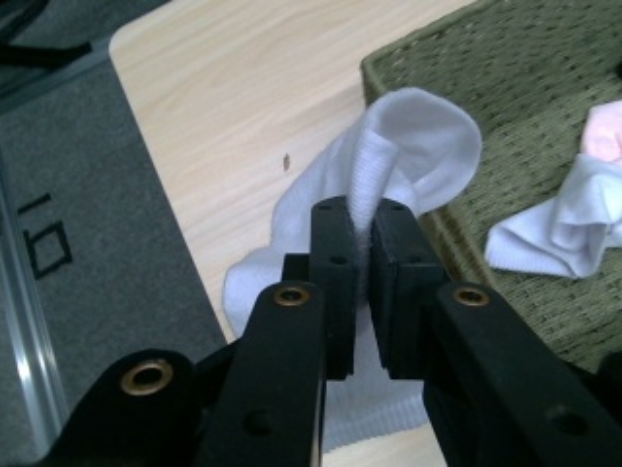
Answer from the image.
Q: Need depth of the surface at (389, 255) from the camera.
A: 3.4 in.
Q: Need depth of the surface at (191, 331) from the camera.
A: 39.7 in.
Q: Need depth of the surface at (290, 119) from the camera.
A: 15.3 in.
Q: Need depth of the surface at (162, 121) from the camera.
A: 16.1 in.
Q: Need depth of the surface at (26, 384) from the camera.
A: 41.4 in.
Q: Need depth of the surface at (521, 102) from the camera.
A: 13.8 in.
